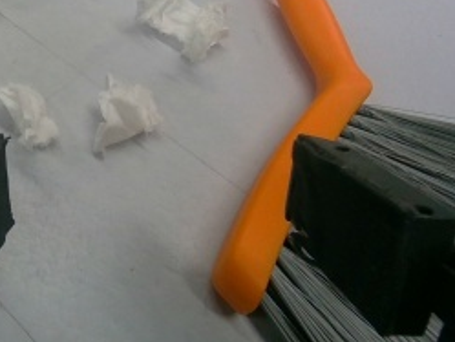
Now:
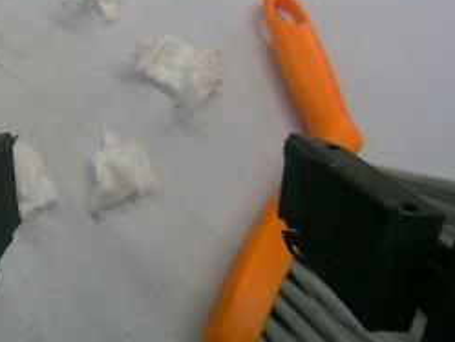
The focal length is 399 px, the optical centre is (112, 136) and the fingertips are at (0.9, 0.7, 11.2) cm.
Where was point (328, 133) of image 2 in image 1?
[336, 79]
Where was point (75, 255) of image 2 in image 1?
[78, 192]
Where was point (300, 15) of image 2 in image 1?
out of view
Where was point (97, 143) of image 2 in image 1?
[101, 88]
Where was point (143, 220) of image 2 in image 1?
[149, 160]
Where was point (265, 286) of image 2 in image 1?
[268, 241]
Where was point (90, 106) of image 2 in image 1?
[94, 55]
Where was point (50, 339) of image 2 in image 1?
[50, 273]
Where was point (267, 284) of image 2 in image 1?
[270, 239]
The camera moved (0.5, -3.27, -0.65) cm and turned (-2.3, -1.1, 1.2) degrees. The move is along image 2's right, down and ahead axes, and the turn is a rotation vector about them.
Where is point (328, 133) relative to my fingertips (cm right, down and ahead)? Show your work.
Same point in image 1: (336, 79)
Lens distortion: small
Without the rotation = (336, 79) rotated by (2.3, 1.1, -1.2) degrees = (346, 57)
Disparity in y = 57 - 133 = -76 px
Pixels from centre = 57 - 136 = -79 px
Depth = (focal length * move down - pixels from centre * move ahead) / disparity = (399 * (-3.27) - (-79) * (-0.65)) / (-76) = (-1304.73 - 51.35) / (-76) = -1356.08 / (-76) = 17.8 cm
Right of the camera = (x - centre x) * depth / focal length = (328 - 112) * 17.8 / 399 = 9.6 cm
Down from the camera = (y - centre y) * depth / focal length = (133 - 136) * 17.8 / 399 = -0.1 cm
From the fingertips = (right, down, depth) - fingertips = (9.6, -0.1, 17.8) - (0.9, 0.7, 11.2) = (8.7, -0.8, 6.6) cm
Between the fingers? no
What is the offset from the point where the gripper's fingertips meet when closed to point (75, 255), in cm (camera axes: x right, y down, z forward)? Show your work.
Same point in image 1: (78, 192)
Lens distortion: small
Without the rotation = (78, 192) rotated by (2.3, 1.1, -1.2) degrees = (87, 176)
Disparity in y = 176 - 255 = -79 px
Pixels from centre = 176 - 136 = 40 px
Depth = (focal length * move down - pixels from centre * move ahead) / disparity = (399 * (-3.27) - 40 * (-0.65)) / (-79) = (-1304.73 - (-26)) / (-79) = -1278.73 / (-79) = 16.2 cm
Right of the camera = (x - centre x) * depth / focal length = (75 - 112) * 16.2 / 399 = -1.5 cm
Down from the camera = (y - centre y) * depth / focal length = (255 - 136) * 16.2 / 399 = 4.8 cm
From the fingertips = (right, down, depth) - fingertips = (-1.5, 4.8, 16.2) - (0.9, 0.7, 11.2) = (-2.4, 4.1, 5.0) cm
Between the fingers? no
